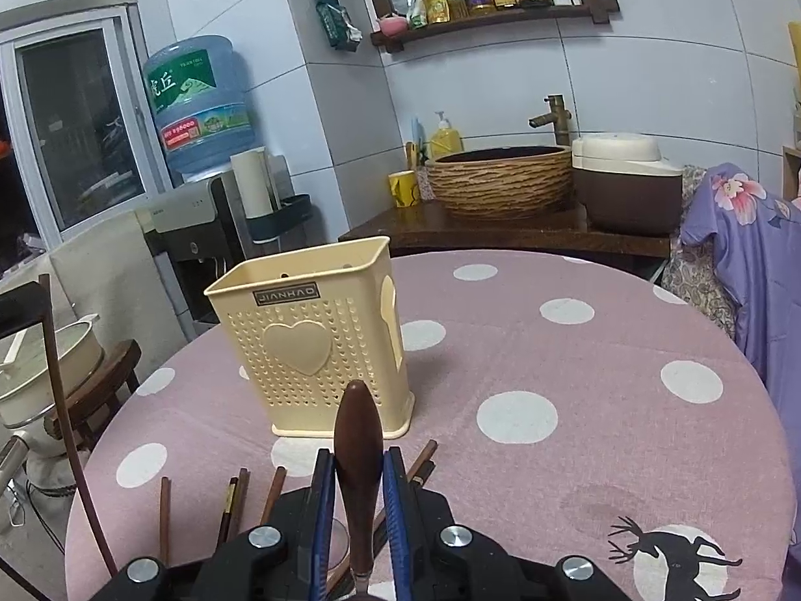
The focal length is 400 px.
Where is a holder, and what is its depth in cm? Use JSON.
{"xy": [312, 343], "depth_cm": 30.2}
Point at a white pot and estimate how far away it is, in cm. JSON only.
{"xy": [77, 361], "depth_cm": 60.1}
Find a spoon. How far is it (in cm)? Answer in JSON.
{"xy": [357, 434], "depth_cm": 11.4}
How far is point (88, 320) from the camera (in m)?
0.71
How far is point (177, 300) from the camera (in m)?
1.17
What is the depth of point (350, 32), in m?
0.83
